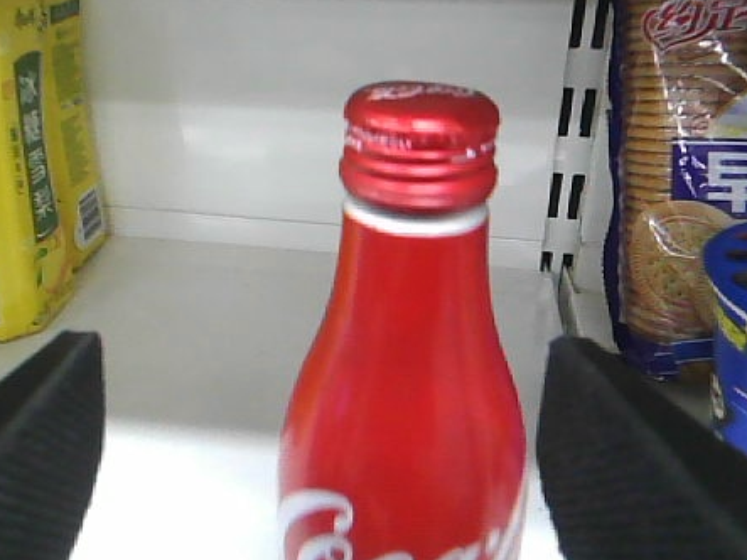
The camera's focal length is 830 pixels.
- How far the fingers are from the coke at (x=407, y=366)? Use millimetres.
- 30mm
